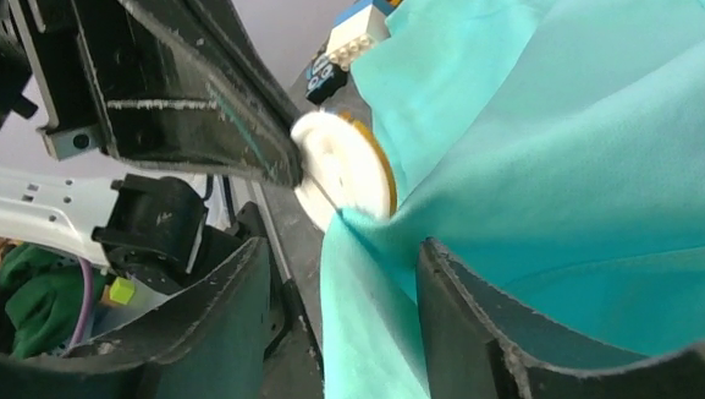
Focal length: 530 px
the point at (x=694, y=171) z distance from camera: 15.4 cm
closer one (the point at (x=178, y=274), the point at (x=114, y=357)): The point at (x=114, y=357)
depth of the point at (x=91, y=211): 42.8 cm
